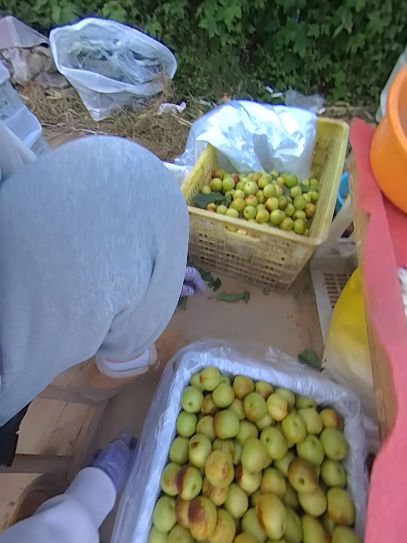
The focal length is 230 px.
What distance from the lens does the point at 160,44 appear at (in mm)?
1187

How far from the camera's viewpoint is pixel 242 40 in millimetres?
1434

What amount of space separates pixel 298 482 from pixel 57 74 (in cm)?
192.5

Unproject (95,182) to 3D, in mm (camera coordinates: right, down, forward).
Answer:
(-80, -66, 171)

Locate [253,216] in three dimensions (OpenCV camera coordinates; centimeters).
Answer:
(13.3, -14.8, 61.8)

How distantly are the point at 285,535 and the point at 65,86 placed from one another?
6.210 ft

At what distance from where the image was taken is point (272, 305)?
0.68 metres

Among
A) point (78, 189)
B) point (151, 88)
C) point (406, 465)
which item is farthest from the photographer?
point (151, 88)

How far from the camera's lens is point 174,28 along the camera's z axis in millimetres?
1276

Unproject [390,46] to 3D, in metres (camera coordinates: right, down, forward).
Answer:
(0.995, -1.192, 1.222)

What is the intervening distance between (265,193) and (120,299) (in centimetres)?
53.6

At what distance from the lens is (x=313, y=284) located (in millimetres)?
707

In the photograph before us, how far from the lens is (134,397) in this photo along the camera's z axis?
64.0 centimetres

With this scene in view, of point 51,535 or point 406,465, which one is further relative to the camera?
point 51,535

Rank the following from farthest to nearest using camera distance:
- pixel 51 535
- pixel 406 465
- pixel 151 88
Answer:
pixel 151 88 > pixel 51 535 > pixel 406 465

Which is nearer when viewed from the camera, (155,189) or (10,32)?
(155,189)

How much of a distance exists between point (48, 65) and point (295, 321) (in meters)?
1.83

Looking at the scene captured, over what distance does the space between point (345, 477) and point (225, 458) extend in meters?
0.17

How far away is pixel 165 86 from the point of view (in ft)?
3.77

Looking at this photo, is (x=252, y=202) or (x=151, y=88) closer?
(x=252, y=202)

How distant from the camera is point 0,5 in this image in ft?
4.53

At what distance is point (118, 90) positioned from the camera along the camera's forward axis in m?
1.17

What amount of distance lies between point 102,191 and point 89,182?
0.01m
